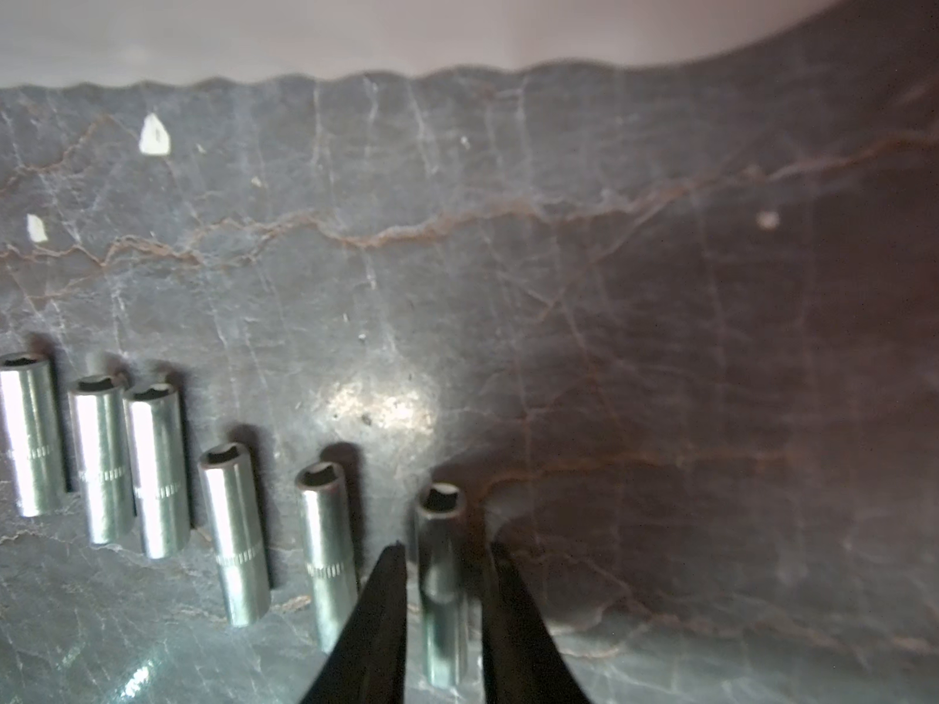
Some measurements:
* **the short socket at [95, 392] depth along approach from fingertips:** 2.4 centimeters
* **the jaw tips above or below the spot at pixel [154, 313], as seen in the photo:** below
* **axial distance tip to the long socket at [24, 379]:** 3.2 centimeters
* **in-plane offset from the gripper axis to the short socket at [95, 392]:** left 9.1 centimeters and up 3.2 centimeters
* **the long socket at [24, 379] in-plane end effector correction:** left 11.7 centimeters and up 3.0 centimeters
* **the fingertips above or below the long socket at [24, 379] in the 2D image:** below
